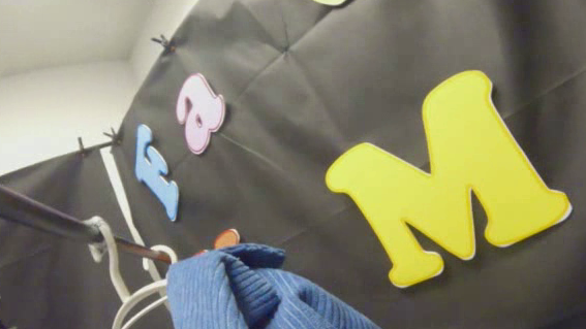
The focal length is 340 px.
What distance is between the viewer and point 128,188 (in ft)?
3.94

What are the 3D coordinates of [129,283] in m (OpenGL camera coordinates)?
(-0.565, -0.435, -0.962)

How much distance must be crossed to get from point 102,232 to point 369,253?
0.47m

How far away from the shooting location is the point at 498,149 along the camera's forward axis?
1.400 feet

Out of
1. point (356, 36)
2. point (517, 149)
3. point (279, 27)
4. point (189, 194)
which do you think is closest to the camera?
point (517, 149)

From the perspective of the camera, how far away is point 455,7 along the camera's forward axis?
0.46 metres

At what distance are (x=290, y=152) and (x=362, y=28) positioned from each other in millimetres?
329

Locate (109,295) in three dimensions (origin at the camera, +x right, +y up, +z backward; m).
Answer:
(-0.690, -0.515, -0.994)

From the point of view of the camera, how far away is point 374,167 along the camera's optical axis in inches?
22.31

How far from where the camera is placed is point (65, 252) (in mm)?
1141

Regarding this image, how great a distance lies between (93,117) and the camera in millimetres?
2017

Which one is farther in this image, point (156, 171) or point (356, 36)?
point (156, 171)

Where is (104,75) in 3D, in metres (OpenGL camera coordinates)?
(-1.472, 0.867, -2.252)

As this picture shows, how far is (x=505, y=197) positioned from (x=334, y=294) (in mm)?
404

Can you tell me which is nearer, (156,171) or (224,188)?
(224,188)

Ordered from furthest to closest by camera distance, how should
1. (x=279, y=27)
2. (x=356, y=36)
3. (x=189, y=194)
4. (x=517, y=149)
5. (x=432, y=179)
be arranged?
(x=189, y=194) → (x=279, y=27) → (x=356, y=36) → (x=432, y=179) → (x=517, y=149)

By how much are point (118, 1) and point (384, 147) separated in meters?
2.31

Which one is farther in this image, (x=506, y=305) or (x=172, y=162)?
(x=172, y=162)

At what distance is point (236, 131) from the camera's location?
81.8 centimetres

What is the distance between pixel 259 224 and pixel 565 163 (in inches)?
25.41

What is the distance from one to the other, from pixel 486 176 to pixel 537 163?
0.09 meters

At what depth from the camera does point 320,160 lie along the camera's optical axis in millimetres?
651

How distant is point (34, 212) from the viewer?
0.525 ft
